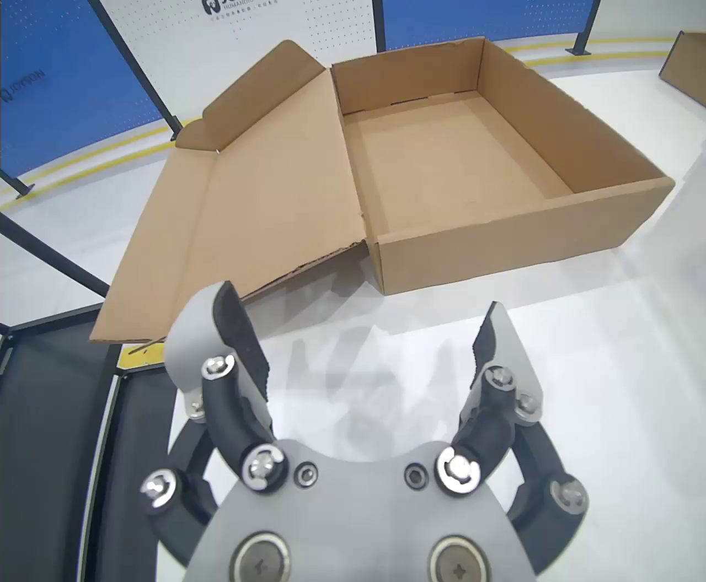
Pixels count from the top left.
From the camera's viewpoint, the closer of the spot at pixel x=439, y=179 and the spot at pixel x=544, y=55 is the spot at pixel x=439, y=179.
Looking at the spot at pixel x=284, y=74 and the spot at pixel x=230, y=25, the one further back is the spot at pixel x=230, y=25.
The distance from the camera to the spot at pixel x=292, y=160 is 25.5 cm.
